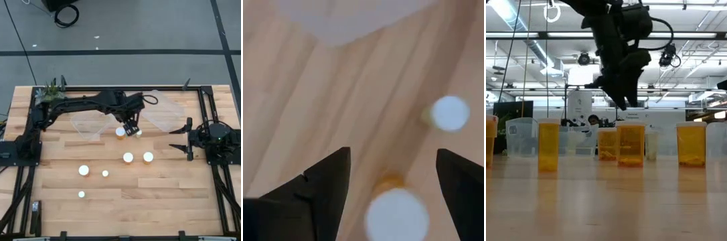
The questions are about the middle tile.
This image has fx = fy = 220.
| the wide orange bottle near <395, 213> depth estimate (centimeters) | 15.1 |
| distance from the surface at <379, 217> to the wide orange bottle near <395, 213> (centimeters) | 1.2 |
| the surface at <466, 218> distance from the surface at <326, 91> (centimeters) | 17.5 |
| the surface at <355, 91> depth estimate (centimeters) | 21.9 |
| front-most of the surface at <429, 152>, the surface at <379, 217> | surface at <379, 217> |
